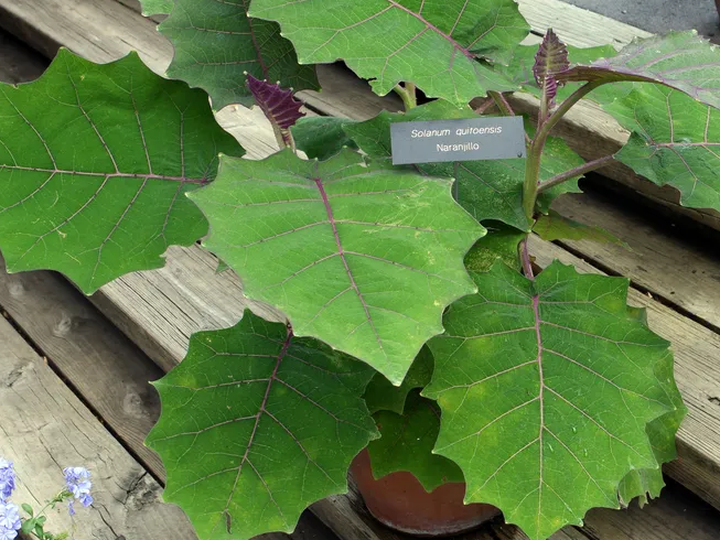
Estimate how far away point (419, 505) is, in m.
1.305
